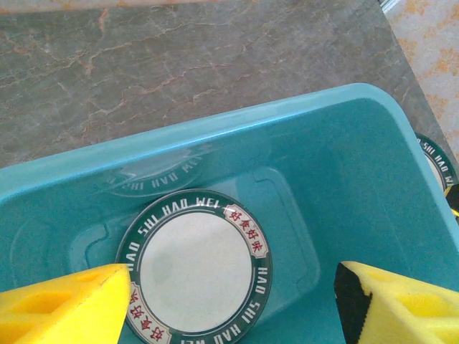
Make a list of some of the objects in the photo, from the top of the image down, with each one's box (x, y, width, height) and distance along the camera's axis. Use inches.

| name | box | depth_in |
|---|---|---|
| teal plastic bin | [0, 84, 459, 260] | 12.6 |
| white plate green rim | [416, 133, 42, 58] | 20.5 |
| white plate green rim | [117, 189, 155, 155] | 12.8 |

